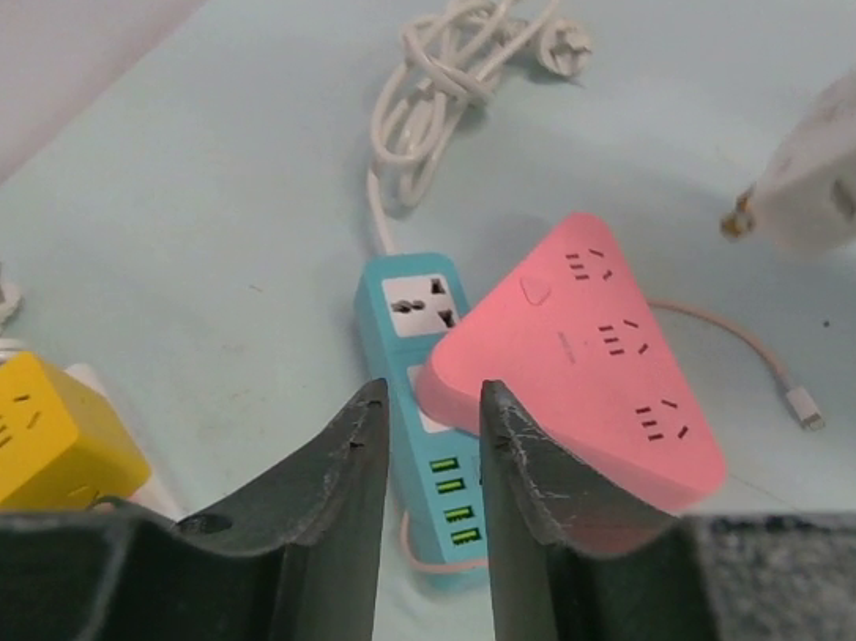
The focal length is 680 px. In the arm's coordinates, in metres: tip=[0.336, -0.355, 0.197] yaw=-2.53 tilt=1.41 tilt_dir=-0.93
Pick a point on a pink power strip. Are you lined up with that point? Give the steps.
Pink power strip: at (558, 336)
Going straight down, the gripper lands at: (510, 562)
Offset right in the picture ≈ 0.031 m
Offset up in the picture ≈ 0.087 m
Picture right, in the arm's axes = (cos(yaw), sin(yaw)) = (cos(-2.53), sin(-2.53)) = (-0.819, -0.574)
Picture up, in the arm's axes = (-sin(yaw), cos(yaw)) = (0.574, -0.819)
Move = offset right × picture right + offset up × picture up = 0.031 × (-0.819, -0.574) + 0.087 × (0.574, -0.819) = (0.025, -0.089) m
Goal = tip + move = (0.336, -0.355) + (0.025, -0.089) = (0.361, -0.444) m
Distance to move = √(0.025² + (-0.089)²) = 0.092 m
Lined up (within 0.02 m)? 0.092 ≥ 0.02, so no
